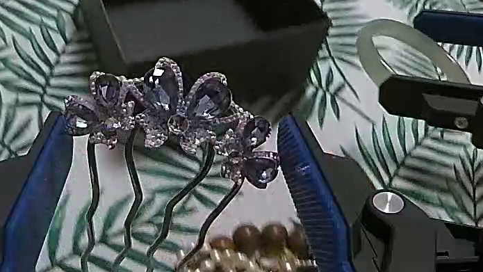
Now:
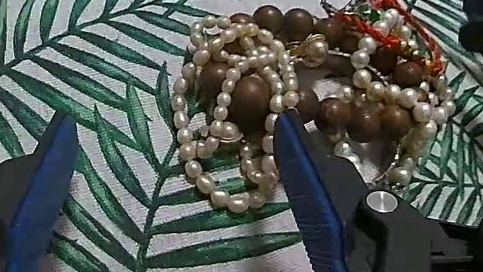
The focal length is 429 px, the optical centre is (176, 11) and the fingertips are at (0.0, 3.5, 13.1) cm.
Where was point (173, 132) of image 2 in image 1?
out of view
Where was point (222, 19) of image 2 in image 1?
[205, 245]
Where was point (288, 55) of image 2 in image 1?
out of view
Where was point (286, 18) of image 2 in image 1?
[263, 234]
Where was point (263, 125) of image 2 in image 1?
out of view
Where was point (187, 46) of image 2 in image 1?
[175, 267]
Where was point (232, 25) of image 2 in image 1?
[212, 253]
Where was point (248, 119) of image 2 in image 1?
out of view
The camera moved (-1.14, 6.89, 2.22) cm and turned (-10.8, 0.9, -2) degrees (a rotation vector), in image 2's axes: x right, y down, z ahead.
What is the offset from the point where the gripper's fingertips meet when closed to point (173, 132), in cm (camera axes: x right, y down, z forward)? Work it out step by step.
Same point in image 1: out of view, so can't triangulate
Depth by eye ≈ 14.7 cm
Right of the camera ≈ -0.1 cm
Down from the camera ≈ 4.3 cm
Offset = (right, down, depth) - fingertips = (-0.1, 4.3, 14.7) - (0.0, 3.5, 13.1) = (-0.1, 0.8, 1.6) cm
Between the fingers? maybe
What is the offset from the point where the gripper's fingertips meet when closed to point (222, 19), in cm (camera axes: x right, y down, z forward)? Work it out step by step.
Same point in image 1: (205, 245)
Lens distortion: too large to triangulate
Depth by eye ≈ 16.7 cm
Right of the camera = (x - centre x) * depth / focal length = (222 - 176) * 16.7 / 429 = 1.8 cm
Down from the camera = (y - centre y) * depth / focal length = (19 - 11) * 16.7 / 429 = 0.3 cm
Offset = (right, down, depth) - fingertips = (1.8, 0.3, 16.7) - (0.0, 3.5, 13.1) = (1.8, -3.2, 3.6) cm
Between the fingers? no
